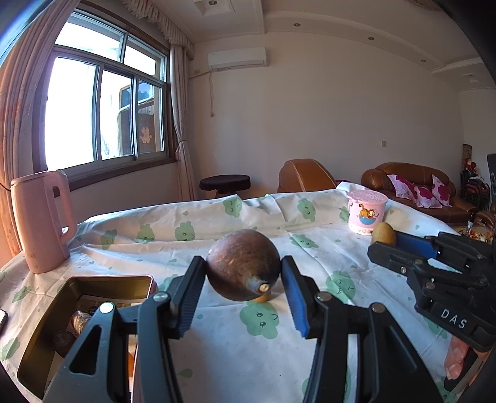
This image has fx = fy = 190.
Between the white cloth and the dark brown avocado, the greater distance from the camera belongs to the white cloth.
The true width of the dark brown avocado is 2 inches.
